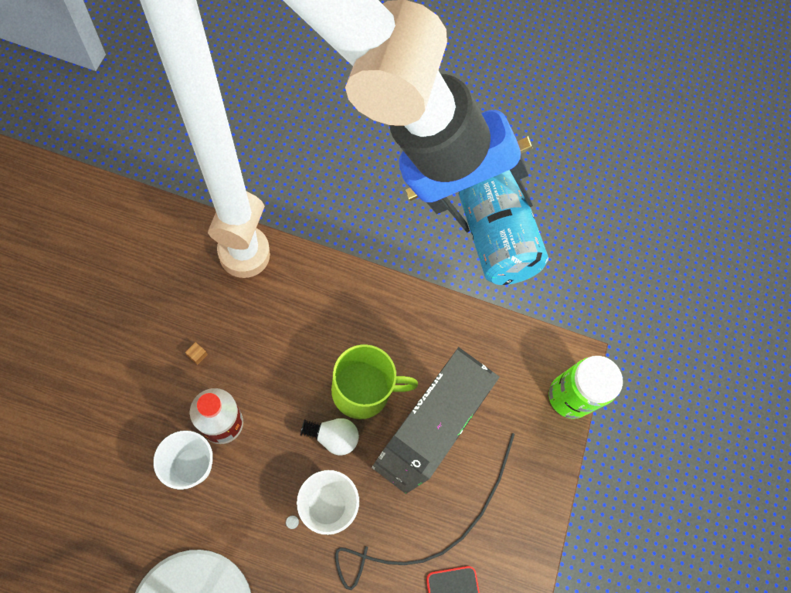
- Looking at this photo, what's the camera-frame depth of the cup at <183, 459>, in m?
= 1.004
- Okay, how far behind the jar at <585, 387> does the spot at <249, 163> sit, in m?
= 0.961
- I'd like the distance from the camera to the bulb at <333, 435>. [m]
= 0.994
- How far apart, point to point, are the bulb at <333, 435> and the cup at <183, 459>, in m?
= 0.220
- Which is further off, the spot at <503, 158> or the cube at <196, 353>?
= cube at <196, 353>
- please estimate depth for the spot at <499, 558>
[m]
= 1.010
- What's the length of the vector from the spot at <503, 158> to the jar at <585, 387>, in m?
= 0.456
